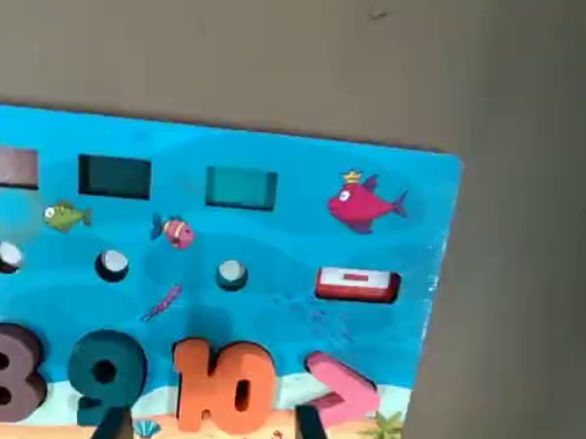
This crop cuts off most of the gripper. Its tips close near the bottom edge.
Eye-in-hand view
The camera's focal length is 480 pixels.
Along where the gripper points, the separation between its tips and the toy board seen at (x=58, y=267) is 2.8 cm.
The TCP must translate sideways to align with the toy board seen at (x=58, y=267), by 6.1 cm left.
